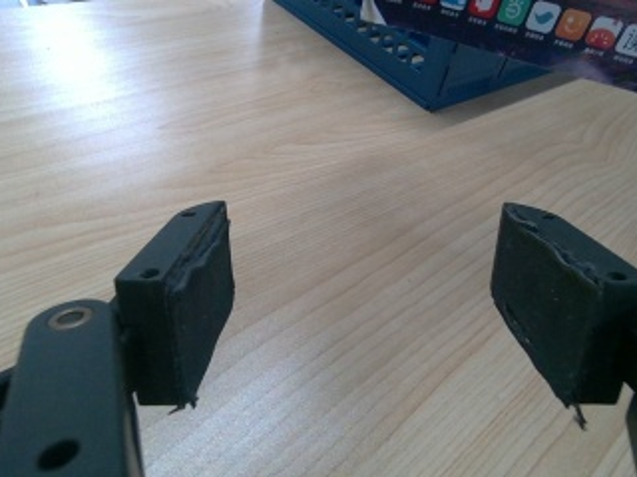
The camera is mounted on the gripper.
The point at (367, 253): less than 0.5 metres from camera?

yes

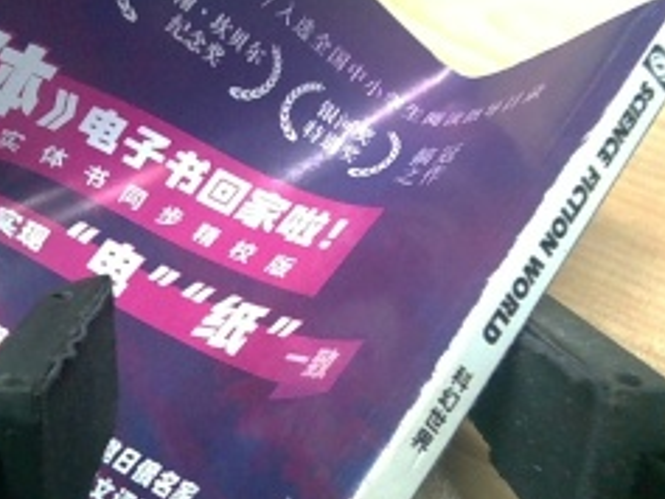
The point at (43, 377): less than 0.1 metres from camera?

yes

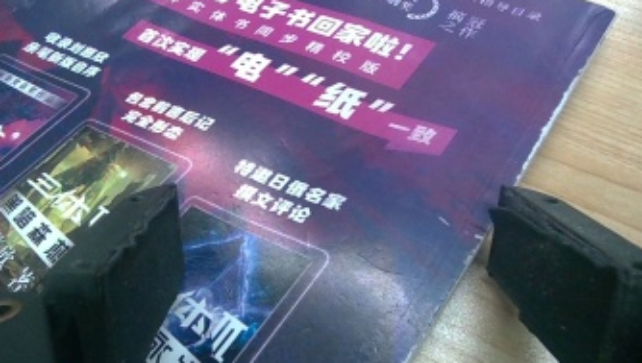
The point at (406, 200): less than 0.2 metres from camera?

yes

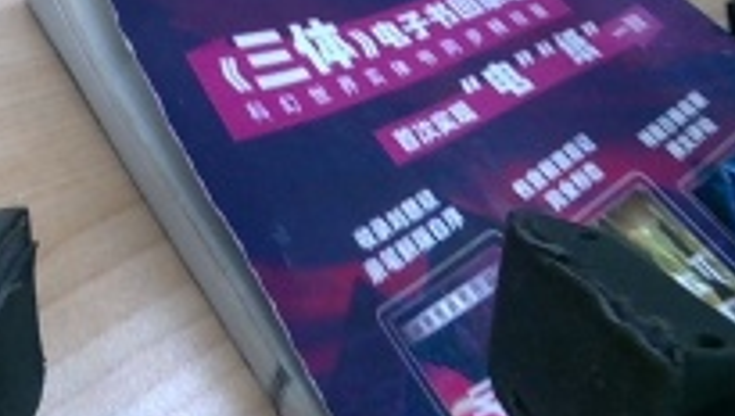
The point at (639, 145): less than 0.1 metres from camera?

no

